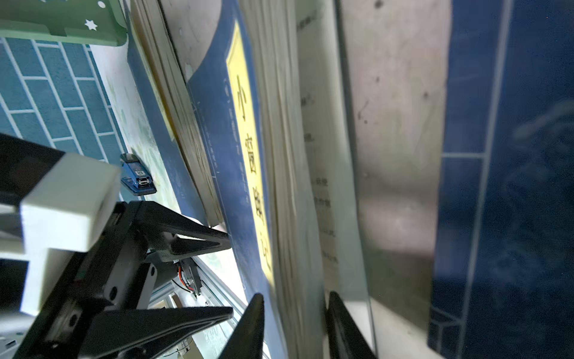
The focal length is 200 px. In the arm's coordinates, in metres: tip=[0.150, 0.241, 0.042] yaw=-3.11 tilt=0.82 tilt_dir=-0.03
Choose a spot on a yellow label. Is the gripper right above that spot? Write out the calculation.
Yellow label: at (248, 147)
Spot straight below the gripper: (325, 271)
Gap right in the image ≈ -0.027 m
Gap up in the image ≈ 0.064 m
Image right, in the arm's axes = (cos(yaw), sin(yaw)) = (cos(-3.11), sin(-3.11)) = (-1.000, -0.032)
Image up, in the arm's axes = (-sin(yaw), cos(yaw)) = (0.032, -1.000)
Move = gap right × image right + gap up × image up = -0.027 × (-1.000, -0.032) + 0.064 × (0.032, -1.000) = (0.029, -0.063) m
New position = tip + move = (0.150, 0.241) + (0.029, -0.063) = (0.179, 0.178) m
Length of the move = √(0.029² + (-0.063)²) = 0.069 m
Lined up (within 0.02 m)? 0.069 ≥ 0.02, so no
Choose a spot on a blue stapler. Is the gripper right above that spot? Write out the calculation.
Blue stapler: at (138, 181)
Spot straight below the gripper: (325, 271)
Gap right in the image ≈ -0.411 m
Gap up in the image ≈ -0.064 m (as if seen from straight overhead; perspective puts the point's pixel above the landing spot)
Image right, in the arm's axes = (cos(yaw), sin(yaw)) = (cos(-3.11), sin(-3.11)) = (-1.000, -0.032)
Image up, in the arm's axes = (-sin(yaw), cos(yaw)) = (0.032, -1.000)
Move = gap right × image right + gap up × image up = -0.411 × (-1.000, -0.032) + (-0.064) × (0.032, -1.000) = (0.409, 0.077) m
New position = tip + move = (0.150, 0.241) + (0.409, 0.077) = (0.559, 0.318) m
Length of the move = √(0.409² + 0.077²) = 0.416 m
Lined up (within 0.02 m)? 0.416 ≥ 0.02, so no
